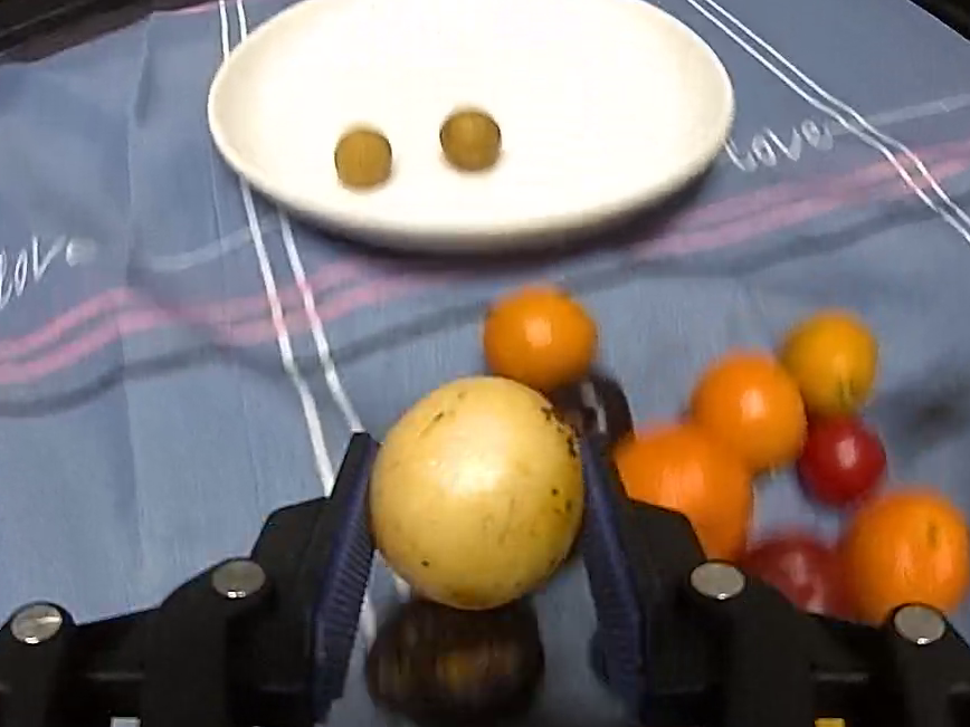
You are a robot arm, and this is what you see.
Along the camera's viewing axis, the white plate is 345 millimeters out.
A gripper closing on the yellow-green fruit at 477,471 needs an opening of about 33 millimeters.
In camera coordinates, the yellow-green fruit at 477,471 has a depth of 93 millimeters.
